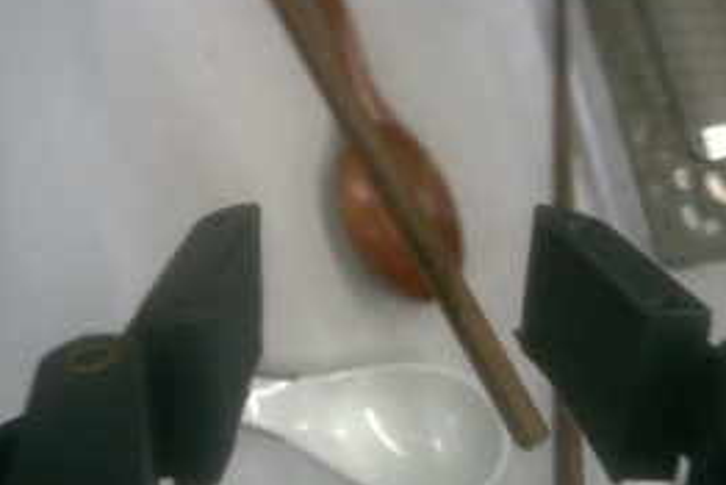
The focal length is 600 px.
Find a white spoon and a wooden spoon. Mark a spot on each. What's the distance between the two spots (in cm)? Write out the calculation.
White spoon: pixel (400, 422), depth ≈ 18.8 cm
Wooden spoon: pixel (375, 236), depth ≈ 19.5 cm
Gap across the image ≈ 5.8 cm
Depth gap = 19.5 - 18.8 = 0.7 cm
Distance = √(gap across the image² + depth gap²) = √(5.8² + 0.7²) = 5.8 cm
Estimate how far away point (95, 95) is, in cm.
19.9
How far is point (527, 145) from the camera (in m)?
0.24
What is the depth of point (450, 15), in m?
0.24
